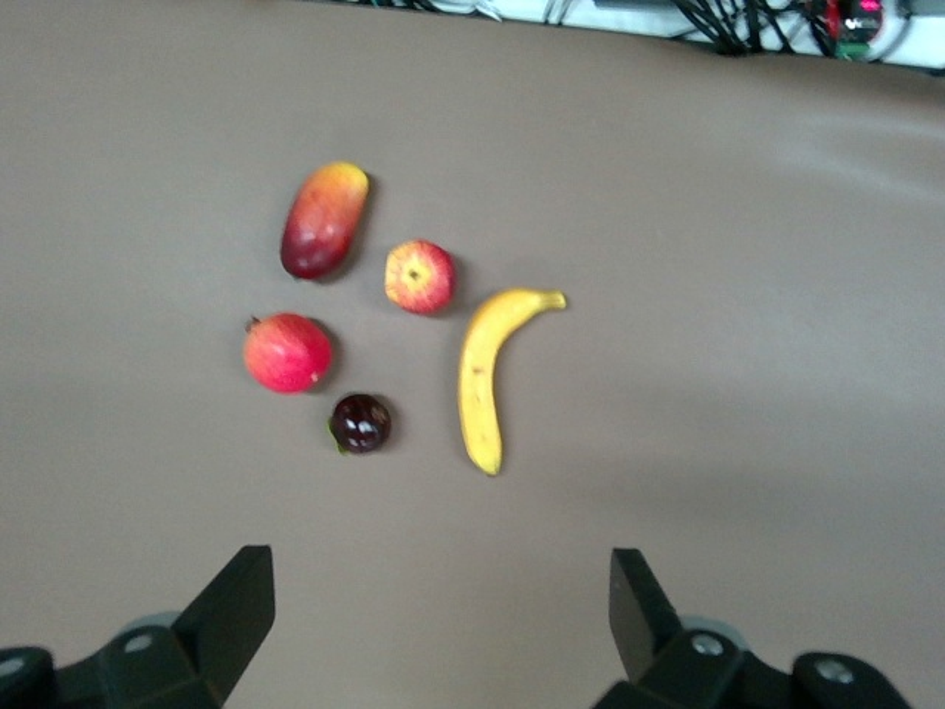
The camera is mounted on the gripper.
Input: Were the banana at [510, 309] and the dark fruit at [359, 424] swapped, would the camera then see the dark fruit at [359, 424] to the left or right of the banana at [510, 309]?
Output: right
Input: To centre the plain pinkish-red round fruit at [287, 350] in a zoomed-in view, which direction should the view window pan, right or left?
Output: left
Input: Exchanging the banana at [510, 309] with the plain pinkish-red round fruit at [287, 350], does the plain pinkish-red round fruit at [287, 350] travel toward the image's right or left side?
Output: right
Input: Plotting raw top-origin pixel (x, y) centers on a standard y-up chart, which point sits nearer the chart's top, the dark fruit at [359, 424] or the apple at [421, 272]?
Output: the dark fruit
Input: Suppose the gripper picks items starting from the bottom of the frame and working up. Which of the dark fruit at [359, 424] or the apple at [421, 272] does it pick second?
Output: the apple
